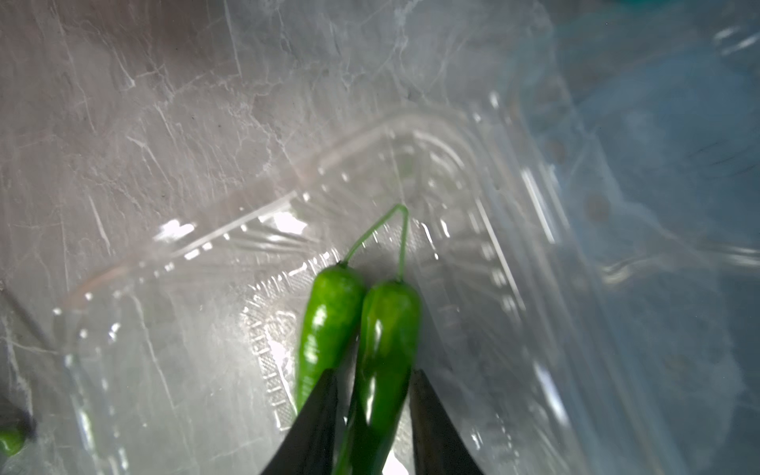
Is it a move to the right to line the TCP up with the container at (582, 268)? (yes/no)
Yes
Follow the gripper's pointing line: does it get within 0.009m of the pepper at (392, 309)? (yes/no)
No
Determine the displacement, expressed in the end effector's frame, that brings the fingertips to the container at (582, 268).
Right by 0.080m / up by 0.031m / forward by 0.024m
